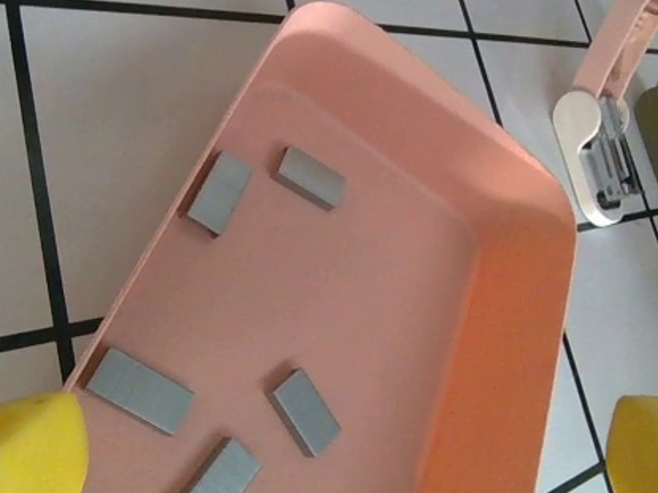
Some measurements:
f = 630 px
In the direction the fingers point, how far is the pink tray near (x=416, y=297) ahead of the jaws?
4.9 inches

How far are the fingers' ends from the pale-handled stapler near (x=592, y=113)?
9.7 inches

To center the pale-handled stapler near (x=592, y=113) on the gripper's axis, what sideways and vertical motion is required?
4.6 inches to the right, 0.9 inches down

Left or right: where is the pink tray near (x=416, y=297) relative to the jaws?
right

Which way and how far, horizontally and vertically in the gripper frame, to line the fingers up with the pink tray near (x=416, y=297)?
1.1 inches to the right, 2.6 inches down

